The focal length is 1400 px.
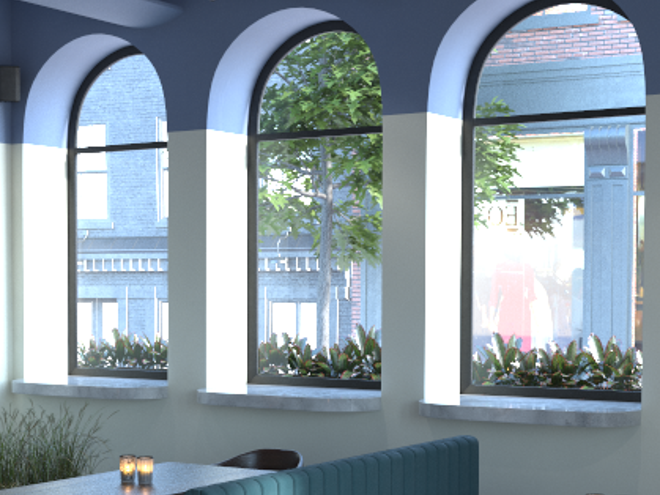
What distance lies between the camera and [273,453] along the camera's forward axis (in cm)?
741

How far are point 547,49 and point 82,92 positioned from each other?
141 inches

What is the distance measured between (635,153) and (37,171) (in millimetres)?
4299

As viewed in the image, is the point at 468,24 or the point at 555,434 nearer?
the point at 555,434

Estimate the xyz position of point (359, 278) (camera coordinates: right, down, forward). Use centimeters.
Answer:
(19, 20, 907)

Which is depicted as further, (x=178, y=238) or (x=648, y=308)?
(x=178, y=238)

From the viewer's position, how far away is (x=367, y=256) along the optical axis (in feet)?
29.7

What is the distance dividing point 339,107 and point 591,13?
174cm

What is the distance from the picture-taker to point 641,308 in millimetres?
8119

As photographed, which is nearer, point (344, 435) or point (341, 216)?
point (344, 435)

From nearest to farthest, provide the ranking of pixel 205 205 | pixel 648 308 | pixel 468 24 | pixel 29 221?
pixel 648 308 < pixel 468 24 < pixel 205 205 < pixel 29 221

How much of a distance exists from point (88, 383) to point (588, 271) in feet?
11.2

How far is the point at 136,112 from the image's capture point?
1005cm

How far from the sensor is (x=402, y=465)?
5970mm

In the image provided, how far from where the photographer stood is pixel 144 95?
1001 centimetres

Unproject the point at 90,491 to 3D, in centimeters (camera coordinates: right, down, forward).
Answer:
(-105, 107, 605)

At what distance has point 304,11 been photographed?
29.3ft

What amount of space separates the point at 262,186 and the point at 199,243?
655 millimetres

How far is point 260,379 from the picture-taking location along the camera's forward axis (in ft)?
30.9

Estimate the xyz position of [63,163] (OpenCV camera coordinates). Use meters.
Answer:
(-1.97, -0.62, 10.31)

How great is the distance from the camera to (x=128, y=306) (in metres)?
10.0

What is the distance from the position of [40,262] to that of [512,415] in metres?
4.02

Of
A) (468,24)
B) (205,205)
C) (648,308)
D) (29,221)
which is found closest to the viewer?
(648,308)
